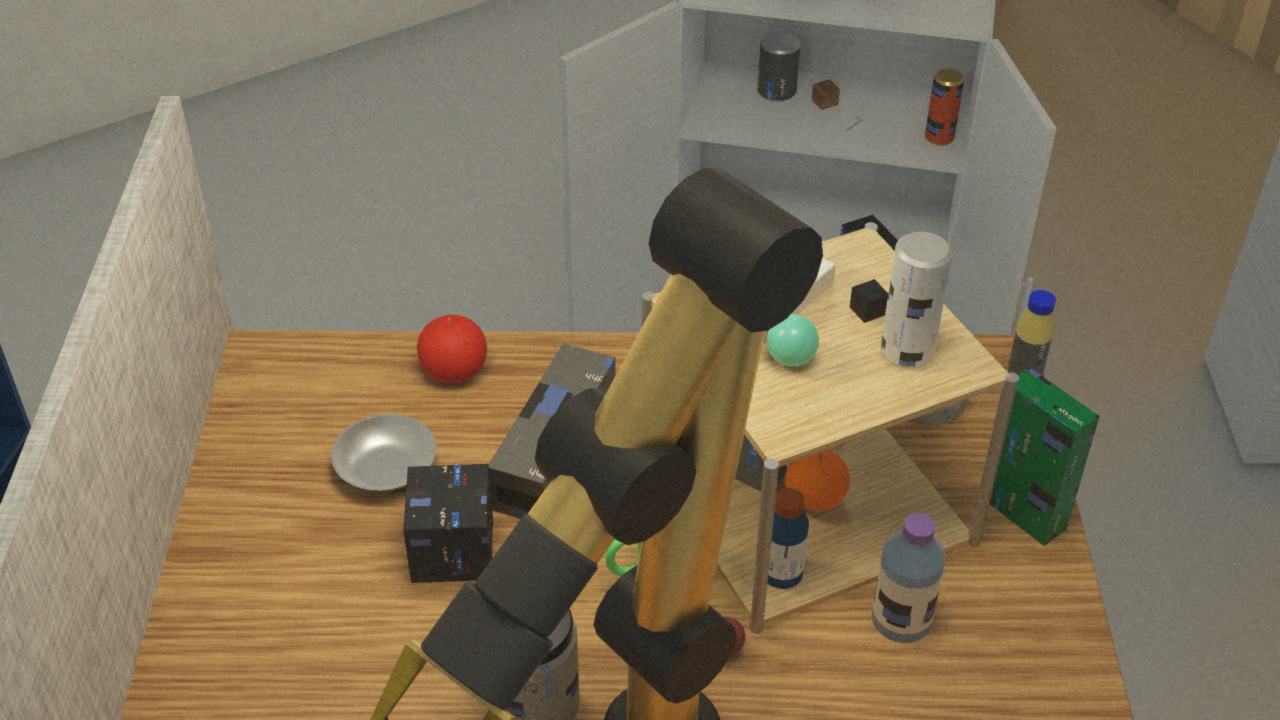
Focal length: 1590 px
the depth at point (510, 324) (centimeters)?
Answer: 332 cm
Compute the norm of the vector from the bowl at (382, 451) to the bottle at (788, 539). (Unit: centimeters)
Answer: 49 cm
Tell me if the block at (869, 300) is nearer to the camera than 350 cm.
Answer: yes
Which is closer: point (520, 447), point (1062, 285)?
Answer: point (520, 447)
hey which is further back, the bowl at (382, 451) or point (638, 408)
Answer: the bowl at (382, 451)
